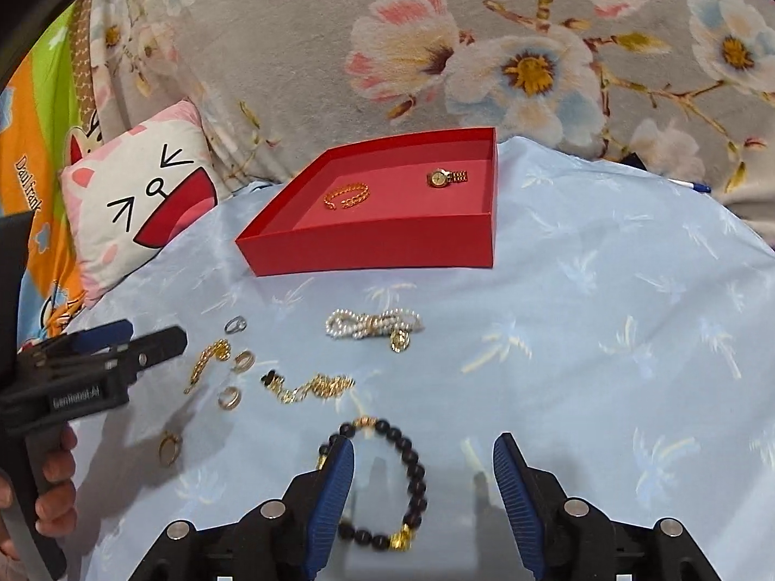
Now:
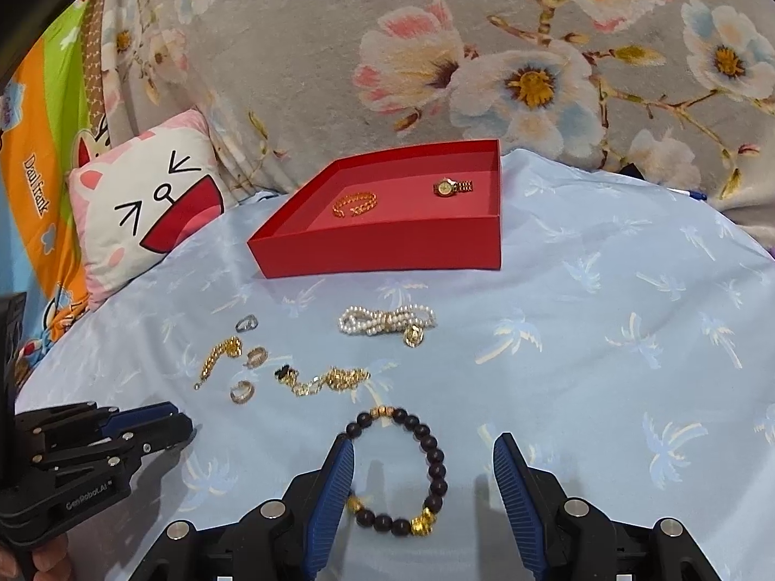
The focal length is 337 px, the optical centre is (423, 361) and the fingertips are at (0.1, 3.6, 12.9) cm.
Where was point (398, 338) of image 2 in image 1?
[384, 343]
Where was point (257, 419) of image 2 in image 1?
[243, 427]
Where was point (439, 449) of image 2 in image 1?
[419, 464]
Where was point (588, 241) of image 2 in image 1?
[586, 238]
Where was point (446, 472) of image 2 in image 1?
[426, 488]
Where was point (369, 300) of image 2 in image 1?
[356, 302]
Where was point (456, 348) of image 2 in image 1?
[442, 355]
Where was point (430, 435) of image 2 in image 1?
[411, 449]
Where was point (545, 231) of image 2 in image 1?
[541, 226]
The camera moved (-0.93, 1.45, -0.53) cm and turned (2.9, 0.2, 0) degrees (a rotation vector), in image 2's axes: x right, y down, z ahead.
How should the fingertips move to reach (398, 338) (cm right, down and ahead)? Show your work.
Match in image 1: (384, 343)
Lens distortion: small
Corrected for the turn = (384, 343) rotated by (-2.9, -0.2, 0) degrees = (383, 360)
Disparity in y = 360 - 338 = 22 px
Pixels from centre = 360 - 361 = -1 px
Depth = (focal length * move down - pixels from centre * move ahead) / disparity = (337 * 1.45 - (-1) * (-0.53)) / 22 = (488.65 - 0.53) / 22 = 488.12 / 22 = 22.2 cm
Right of the camera = (x - centre x) * depth / focal length = (398 - 423) * 22.2 / 337 = -1.6 cm
Down from the camera = (y - centre y) * depth / focal length = (338 - 361) * 22.2 / 337 = -1.5 cm
From the fingertips = (right, down, depth) - fingertips = (-1.6, -1.5, 22.2) - (0.1, 3.6, 12.9) = (-1.7, -5.1, 9.3) cm
Between the fingers? no
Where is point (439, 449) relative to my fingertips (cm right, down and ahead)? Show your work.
Match in image 1: (419, 464)
Lens distortion: small
Corrected for the turn = (419, 464) rotated by (-2.9, -0.2, 0) degrees = (418, 483)
Disparity in y = 483 - 449 = 34 px
Pixels from centre = 483 - 361 = 122 px
Depth = (focal length * move down - pixels from centre * move ahead) / disparity = (337 * 1.45 - 122 * (-0.53)) / 34 = (488.65 - (-64.66)) / 34 = 553.31 / 34 = 16.3 cm
Right of the camera = (x - centre x) * depth / focal length = (439 - 423) * 16.3 / 337 = 0.8 cm
Down from the camera = (y - centre y) * depth / focal length = (449 - 361) * 16.3 / 337 = 4.3 cm
From the fingertips = (right, down, depth) - fingertips = (0.8, 4.3, 16.3) - (0.1, 3.6, 12.9) = (0.7, 0.7, 3.4) cm
Between the fingers? no
